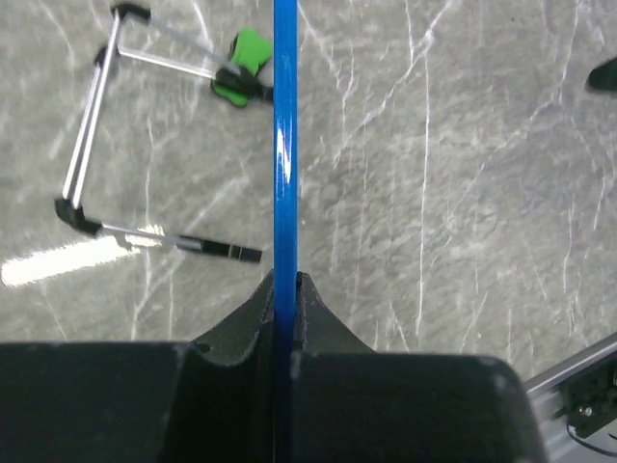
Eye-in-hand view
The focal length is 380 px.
Less than 600 mm from the camera: is that where the spot at pixel (316, 108) is?
Answer: Yes.
Give the 3D distance separating the spot at pixel (208, 136) and the spot at pixel (26, 284). A rough figure will do.
Answer: Around 198 mm.
The spot at pixel (26, 284) — depth? A rough figure will do.
Answer: Around 304 mm.
Looking at this photo, is the spot at pixel (448, 106) or the spot at pixel (268, 153) farther from where the picture was taken?
Answer: The spot at pixel (448, 106).
Depth to the spot at pixel (208, 136), please. A rough figure will do.
Answer: Around 361 mm.
For the log: distance between the spot at pixel (156, 76) and the spot at pixel (316, 108)? A rough figure will do.
Answer: Around 159 mm.
